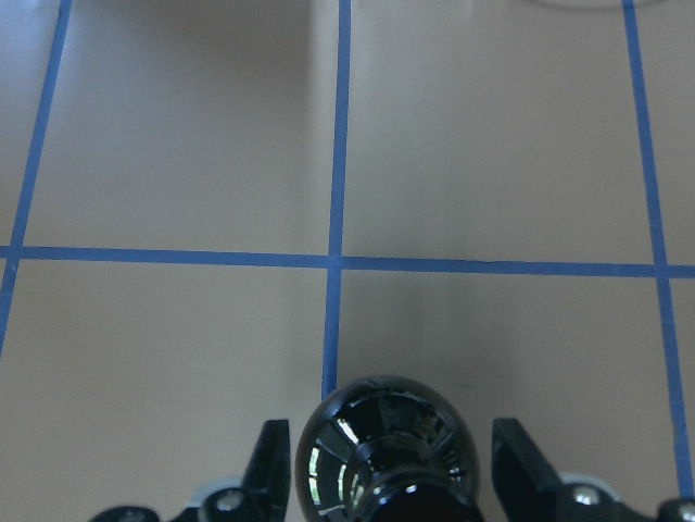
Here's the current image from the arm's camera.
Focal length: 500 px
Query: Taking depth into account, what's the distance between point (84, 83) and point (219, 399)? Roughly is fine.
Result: 0.28 m
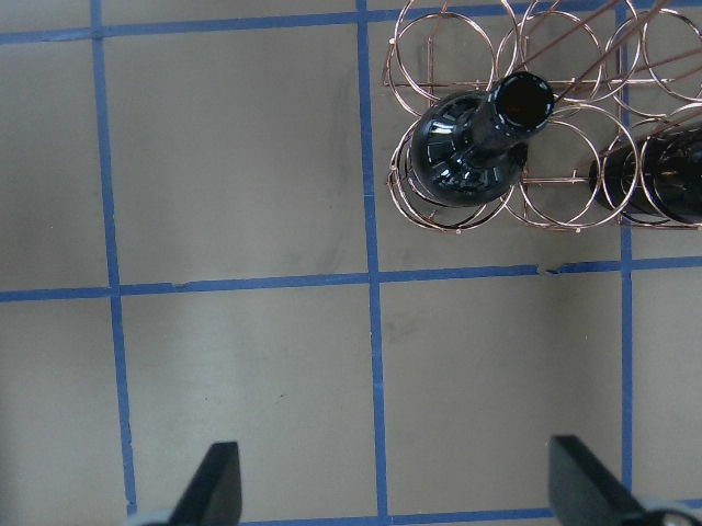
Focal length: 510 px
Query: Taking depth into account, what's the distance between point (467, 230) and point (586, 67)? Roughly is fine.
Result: 0.18 m
